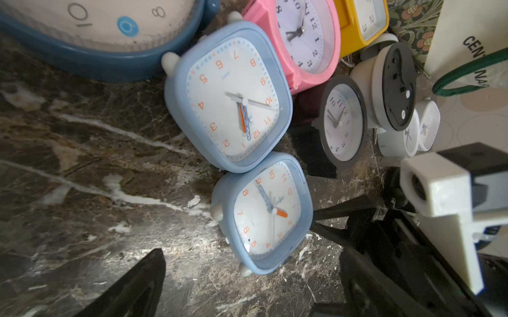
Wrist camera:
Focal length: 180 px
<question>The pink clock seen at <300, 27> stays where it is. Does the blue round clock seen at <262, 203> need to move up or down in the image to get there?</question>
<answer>up</answer>
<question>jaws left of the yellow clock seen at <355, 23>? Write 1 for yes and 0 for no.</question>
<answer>1</answer>
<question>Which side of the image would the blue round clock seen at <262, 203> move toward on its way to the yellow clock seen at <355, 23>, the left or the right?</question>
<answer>right</answer>
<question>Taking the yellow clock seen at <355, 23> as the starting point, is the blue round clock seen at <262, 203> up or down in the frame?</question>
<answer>down</answer>
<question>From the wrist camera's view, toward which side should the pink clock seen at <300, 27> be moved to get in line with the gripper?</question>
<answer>left</answer>
